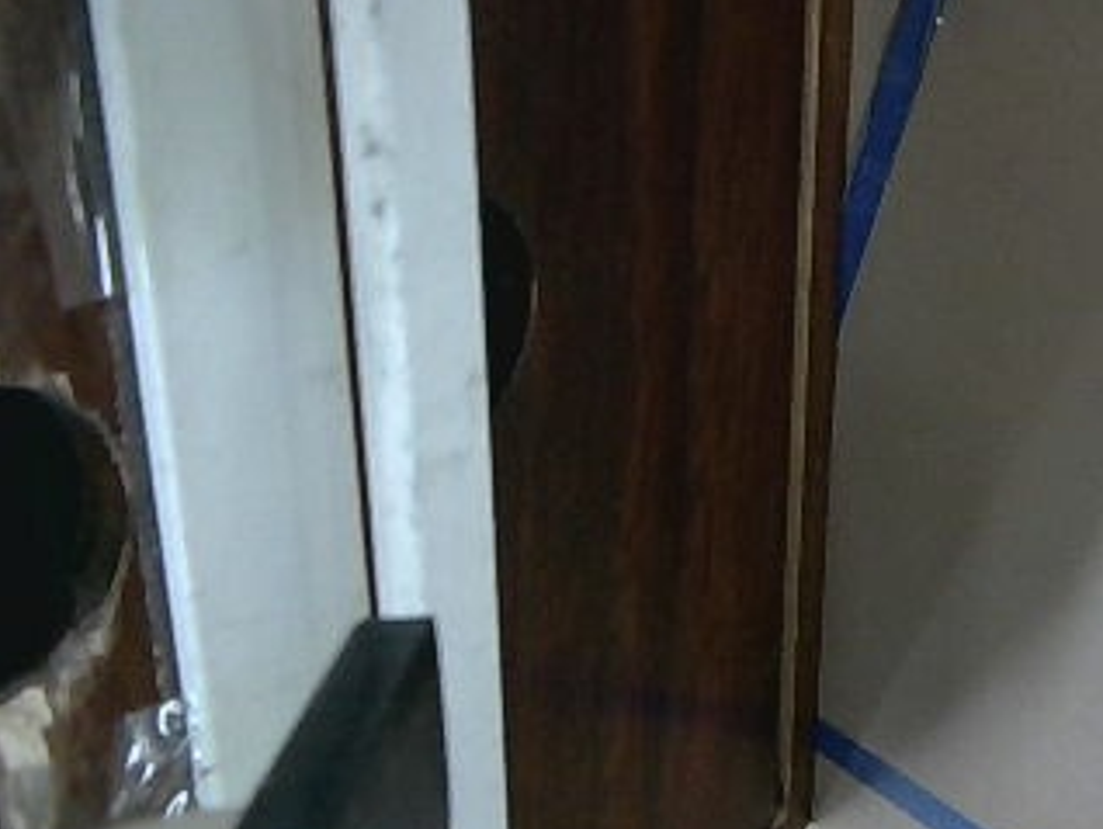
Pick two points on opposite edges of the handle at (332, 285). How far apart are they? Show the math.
Real size ≈ 3.9 cm
Endpoints: (133, 311), (477, 267)
Apparent size = √((477 − 133)² + (311 − 267)²) = 347 px
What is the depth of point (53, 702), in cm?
18.6
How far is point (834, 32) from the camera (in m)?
0.31
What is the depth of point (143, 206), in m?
0.17
